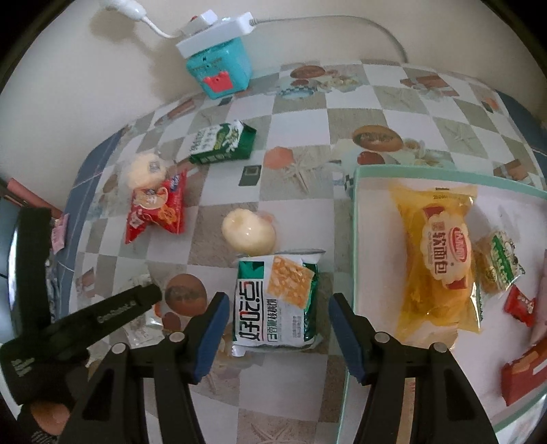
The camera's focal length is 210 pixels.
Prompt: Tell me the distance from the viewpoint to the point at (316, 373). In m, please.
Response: ~0.129 m.

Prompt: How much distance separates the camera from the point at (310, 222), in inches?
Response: ~6.6 in.

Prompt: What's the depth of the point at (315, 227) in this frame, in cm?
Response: ~16.5 cm.

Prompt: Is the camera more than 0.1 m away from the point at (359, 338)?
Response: Nope.

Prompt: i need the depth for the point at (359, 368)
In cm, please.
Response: ~6.2 cm.

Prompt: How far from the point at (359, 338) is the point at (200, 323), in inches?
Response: ~2.7 in.

